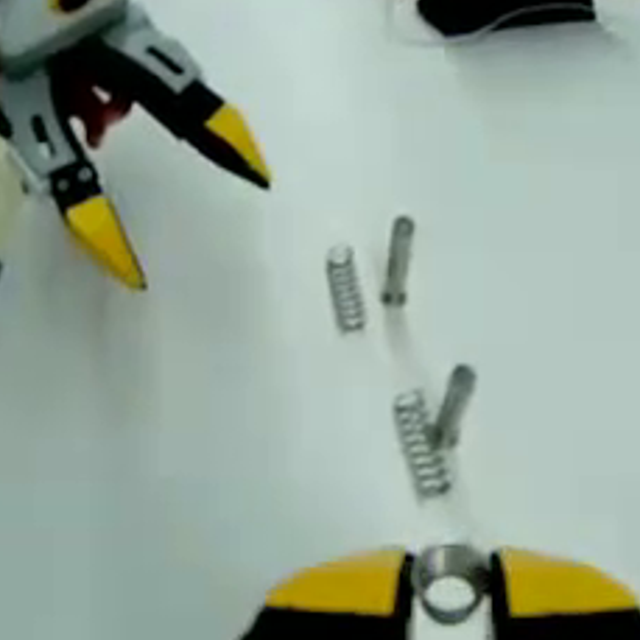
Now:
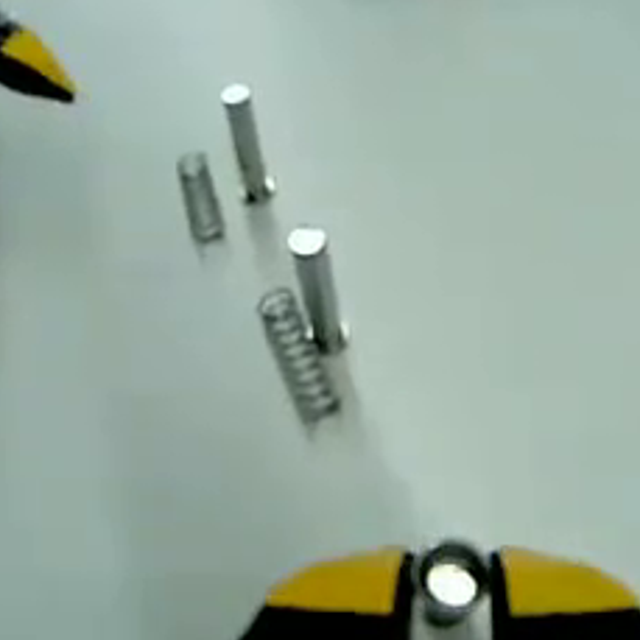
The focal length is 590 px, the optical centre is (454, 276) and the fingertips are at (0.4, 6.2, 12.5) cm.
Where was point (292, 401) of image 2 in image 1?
[409, 475]
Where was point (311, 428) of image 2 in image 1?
[422, 499]
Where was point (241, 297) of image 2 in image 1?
[375, 387]
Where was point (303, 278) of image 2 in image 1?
[434, 385]
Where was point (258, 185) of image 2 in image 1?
[397, 289]
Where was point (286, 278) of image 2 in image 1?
[417, 378]
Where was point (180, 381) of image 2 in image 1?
[318, 446]
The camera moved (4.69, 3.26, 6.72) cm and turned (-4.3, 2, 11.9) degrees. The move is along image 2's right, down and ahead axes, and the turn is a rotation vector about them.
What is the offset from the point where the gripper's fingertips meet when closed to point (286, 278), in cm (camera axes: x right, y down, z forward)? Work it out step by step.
Same point in image 1: (417, 378)
Lens distortion: small
With the camera's turn undone = (417, 378) rotated by (4.3, -2, -11.9) degrees = (414, 341)
Parallax in x = 414 - 286 = 128 px
Pixels from centre = 414 - 454 = -40 px
Depth = (focal length * move right - pixels from centre * move ahead) / parallax = (590 * 4.69 - (-40) * 6.72) / 128 = (2767.1 - (-268.8)) / 128 = 3035.9 / 128 = 23.7 cm
Right of the camera = (x - centre x) * depth / focal length = (286 - 454) * 23.7 / 590 = -6.7 cm
Down from the camera = (y - centre y) * depth / focal length = (278 - 276) * 23.7 / 590 = 0.1 cm
Offset = (right, down, depth) - fingertips = (-6.7, 0.1, 23.7) - (0.4, 6.2, 12.5) = (-7.1, -6.1, 11.2) cm
Between the fingers? no
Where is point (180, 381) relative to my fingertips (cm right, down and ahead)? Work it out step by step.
Same point in image 1: (318, 446)
Lens distortion: too large to triangulate
Depth: about 20.6 cm
Right of the camera: about -10.5 cm
Down from the camera: about 4.0 cm
Offset = (right, down, depth) - fingertips = (-10.5, 4.0, 20.6) - (0.4, 6.2, 12.5) = (-10.9, -2.2, 8.1) cm
Between the fingers? no
